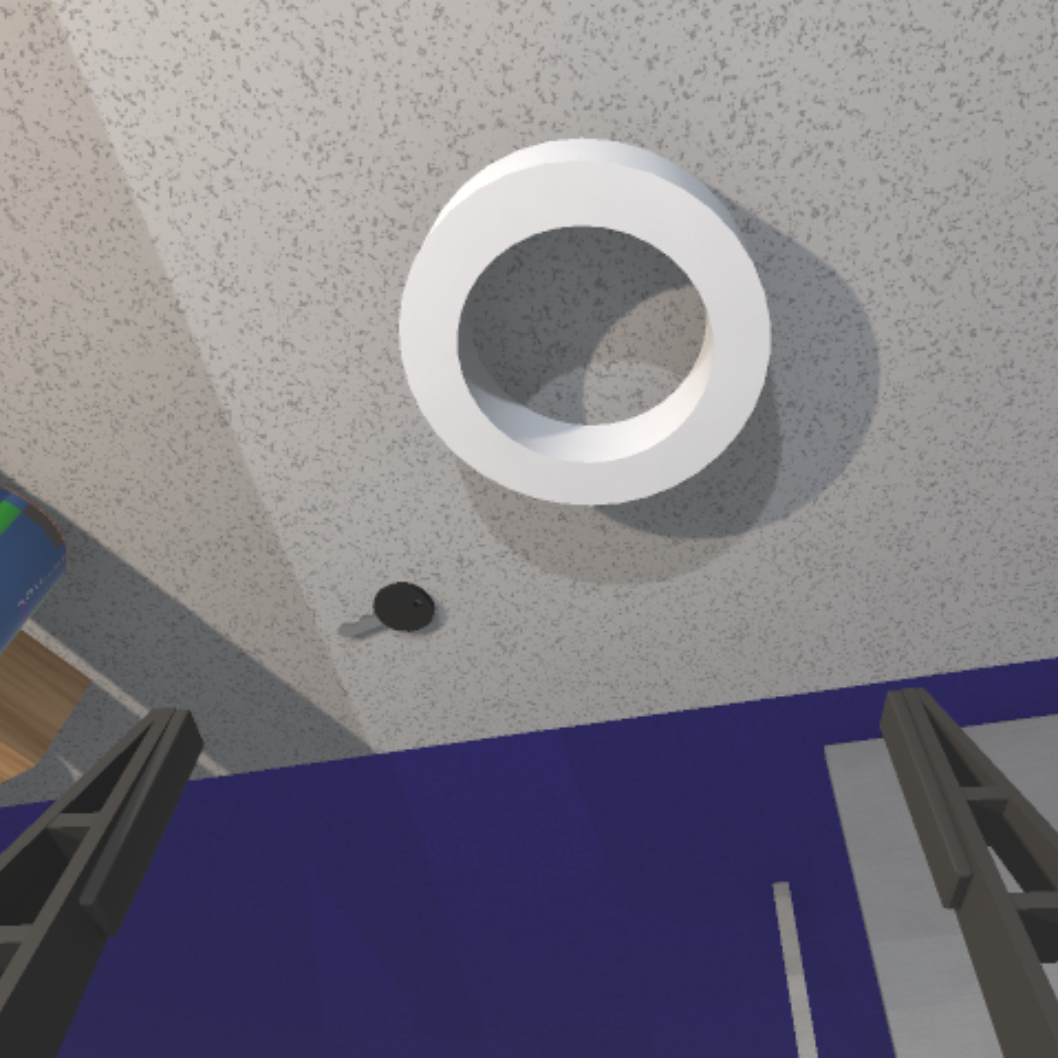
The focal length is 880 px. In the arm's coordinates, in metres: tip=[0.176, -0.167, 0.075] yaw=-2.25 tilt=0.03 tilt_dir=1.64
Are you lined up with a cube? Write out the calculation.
Cube: pixel (5, 719)
Spot straight below the gripper: (581, 290)
Gap right in the picture ≈ -0.226 m
Gap up in the picture ≈ -0.155 m
Picture right, in the arm's axes = (cos(yaw), sin(yaw)) = (cos(-2.25), sin(-2.25)) = (-0.628, -0.778)
Picture up, in the arm's axes = (-sin(yaw), cos(yaw)) = (0.778, -0.628)
Move = gap right × picture right + gap up × picture up = -0.226 × (-0.628, -0.778) + (-0.155) × (0.778, -0.628) = (0.021, 0.273) m
New position = tip + move = (0.176, -0.167) + (0.021, 0.273) = (0.197, 0.106) m
Distance to move = √(0.021² + 0.273²) = 0.274 m
Lined up (within 0.02 m)? 0.274 ≥ 0.02, so no
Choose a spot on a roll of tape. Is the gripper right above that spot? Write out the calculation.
Roll of tape: pixel (541, 441)
Spot straight below the gripper: (581, 290)
Gap right in the picture ≈ -0.015 m
Gap up in the picture ≈ -0.045 m
Picture right, in the arm's axes = (cos(yaw), sin(yaw)) = (cos(-2.25), sin(-2.25)) = (-0.628, -0.778)
Picture up, in the arm's axes = (-sin(yaw), cos(yaw)) = (0.778, -0.628)
Move = gap right × picture right + gap up × picture up = -0.015 × (-0.628, -0.778) + (-0.045) × (0.778, -0.628) = (-0.026, 0.040) m
New position = tip + move = (0.176, -0.167) + (-0.026, 0.040) = (0.150, -0.127) m
Distance to move = √((-0.026)² + 0.040²) = 0.048 m
Lined up (within 0.02 m)? 0.048 ≥ 0.02, so no
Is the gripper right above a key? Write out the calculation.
Key: pixel (395, 611)
Spot straight below the gripper: (581, 290)
Gap right in the picture ≈ -0.079 m
Gap up in the picture ≈ -0.130 m
Picture right, in the arm's axes = (cos(yaw), sin(yaw)) = (cos(-2.25), sin(-2.25)) = (-0.628, -0.778)
Picture up, in the arm's axes = (-sin(yaw), cos(yaw)) = (0.778, -0.628)
Move = gap right × picture right + gap up × picture up = -0.079 × (-0.628, -0.778) + (-0.130) × (0.778, -0.628) = (-0.052, 0.143) m
New position = tip + move = (0.176, -0.167) + (-0.052, 0.143) = (0.124, -0.024) m
Distance to move = √((-0.052)² + 0.143²) = 0.152 m
Lined up (within 0.02 m)? 0.152 ≥ 0.02, so no
